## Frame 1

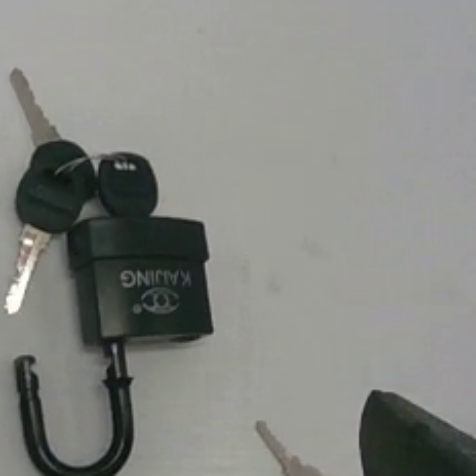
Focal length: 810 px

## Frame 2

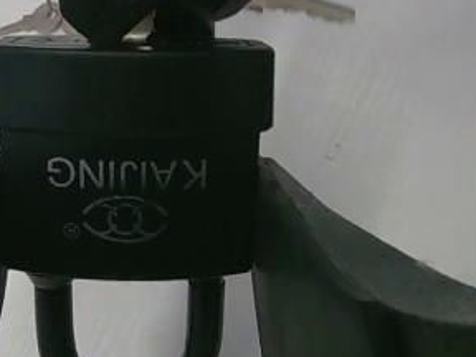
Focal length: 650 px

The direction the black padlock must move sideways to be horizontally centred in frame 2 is right.
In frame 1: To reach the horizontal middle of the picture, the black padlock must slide right.
